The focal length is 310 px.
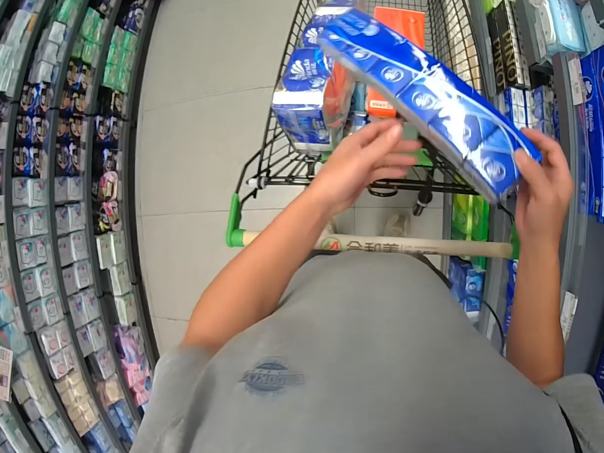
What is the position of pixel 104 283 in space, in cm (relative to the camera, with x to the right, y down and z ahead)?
(-105.8, 26.7, 135.7)

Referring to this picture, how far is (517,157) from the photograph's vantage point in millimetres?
255

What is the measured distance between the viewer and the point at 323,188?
0.339m

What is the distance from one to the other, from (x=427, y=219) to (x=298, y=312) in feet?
3.931

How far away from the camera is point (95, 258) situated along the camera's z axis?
127.3 centimetres

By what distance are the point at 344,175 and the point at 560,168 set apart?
0.242m

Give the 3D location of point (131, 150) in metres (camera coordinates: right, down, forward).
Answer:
(-0.996, -0.445, 1.538)

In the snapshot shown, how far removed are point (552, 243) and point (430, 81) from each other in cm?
22.9

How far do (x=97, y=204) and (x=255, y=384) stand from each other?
1.568 m

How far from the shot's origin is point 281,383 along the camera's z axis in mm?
205

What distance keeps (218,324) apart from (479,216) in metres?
0.968

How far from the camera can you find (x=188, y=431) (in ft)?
0.553

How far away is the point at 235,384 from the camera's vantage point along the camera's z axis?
212 mm

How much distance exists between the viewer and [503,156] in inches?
10.75

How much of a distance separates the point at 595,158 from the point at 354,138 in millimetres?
459

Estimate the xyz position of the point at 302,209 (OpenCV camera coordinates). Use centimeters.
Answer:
(0.0, -1.9, 34.3)

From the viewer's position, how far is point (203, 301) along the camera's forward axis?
0.342 meters

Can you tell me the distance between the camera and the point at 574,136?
1.344ft
